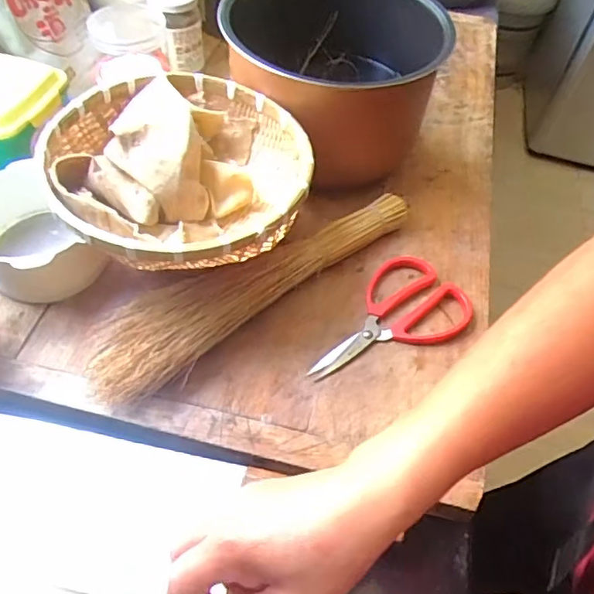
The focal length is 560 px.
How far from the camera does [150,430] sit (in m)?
0.446

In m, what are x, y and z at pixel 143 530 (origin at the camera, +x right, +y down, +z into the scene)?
(-0.113, 0.173, 0.411)

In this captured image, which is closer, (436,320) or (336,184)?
(436,320)

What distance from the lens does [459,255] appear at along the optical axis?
0.578 m

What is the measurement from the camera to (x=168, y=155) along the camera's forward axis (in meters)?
0.467

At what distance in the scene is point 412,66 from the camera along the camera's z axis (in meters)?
0.678

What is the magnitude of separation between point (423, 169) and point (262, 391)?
0.343 m

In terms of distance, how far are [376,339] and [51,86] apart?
40.9 centimetres

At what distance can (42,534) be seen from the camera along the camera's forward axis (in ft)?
1.369

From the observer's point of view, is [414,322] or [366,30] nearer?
[414,322]

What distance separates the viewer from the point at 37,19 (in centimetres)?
61.1

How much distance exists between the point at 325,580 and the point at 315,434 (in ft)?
0.585

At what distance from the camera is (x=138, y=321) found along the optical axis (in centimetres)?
46.3

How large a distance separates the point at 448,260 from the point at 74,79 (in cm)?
48.3

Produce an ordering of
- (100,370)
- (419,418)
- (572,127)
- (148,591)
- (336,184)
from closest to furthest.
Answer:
(419,418), (148,591), (100,370), (336,184), (572,127)

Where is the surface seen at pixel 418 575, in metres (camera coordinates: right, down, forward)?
(0.095, 0.216, 0.433)

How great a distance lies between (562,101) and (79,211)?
1742 mm

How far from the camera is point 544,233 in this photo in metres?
2.047

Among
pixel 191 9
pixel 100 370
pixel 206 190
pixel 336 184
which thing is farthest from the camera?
pixel 191 9

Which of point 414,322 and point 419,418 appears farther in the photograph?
point 414,322

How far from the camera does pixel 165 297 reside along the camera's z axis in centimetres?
47.5

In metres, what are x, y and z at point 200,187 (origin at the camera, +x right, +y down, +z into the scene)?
(-0.084, -0.095, 0.484)

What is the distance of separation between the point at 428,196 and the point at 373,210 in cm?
9.7
